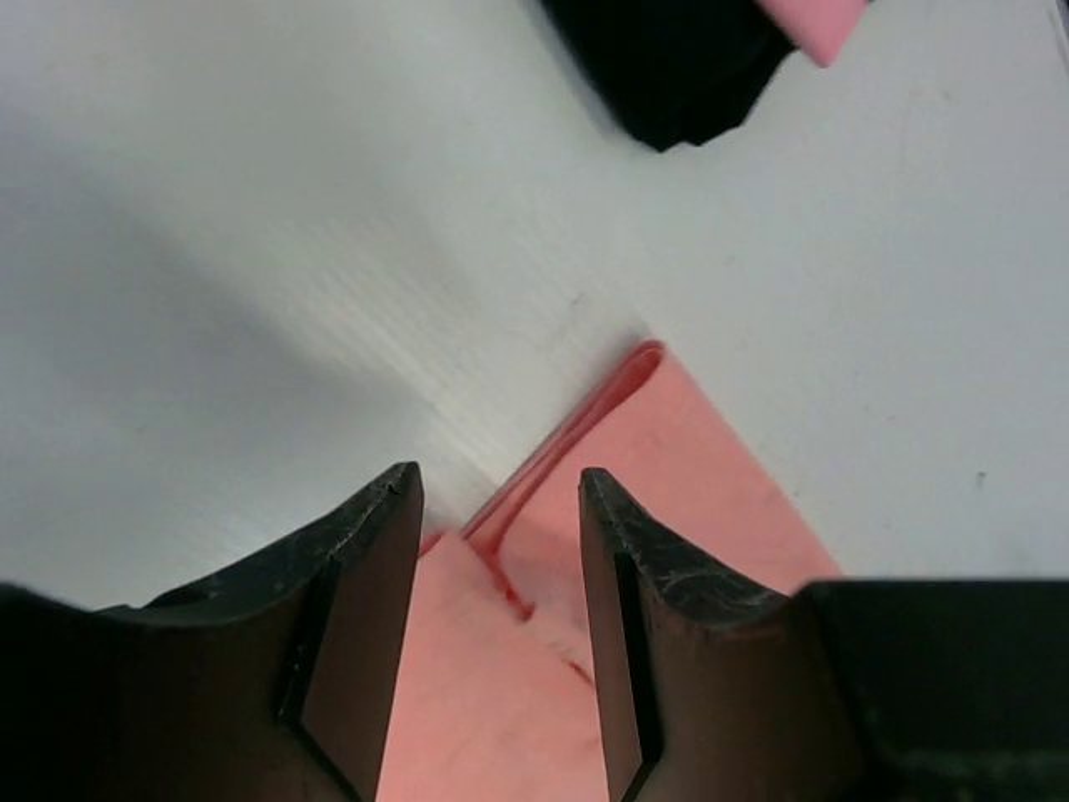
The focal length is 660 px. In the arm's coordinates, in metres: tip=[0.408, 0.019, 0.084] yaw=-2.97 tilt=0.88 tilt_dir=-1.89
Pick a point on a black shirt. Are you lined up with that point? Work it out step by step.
Black shirt: pixel (668, 69)
Spot straight below the gripper: (404, 435)
Gap right in the image ≈ 0.073 m
Gap up in the image ≈ 0.110 m
Image right, in the arm's axes = (cos(yaw), sin(yaw)) = (cos(-2.97), sin(-2.97)) = (-0.985, -0.171)
Image up, in the arm's axes = (-sin(yaw), cos(yaw)) = (0.171, -0.985)
Move = gap right × image right + gap up × image up = 0.073 × (-0.985, -0.171) + 0.110 × (0.171, -0.985) = (-0.053, -0.121) m
Goal = tip + move = (0.408, 0.019) + (-0.053, -0.121) = (0.355, -0.102) m
Length of the move = √((-0.053)² + (-0.121)²) = 0.132 m
Lined up (within 0.02 m)? 0.132 ≥ 0.02, so no
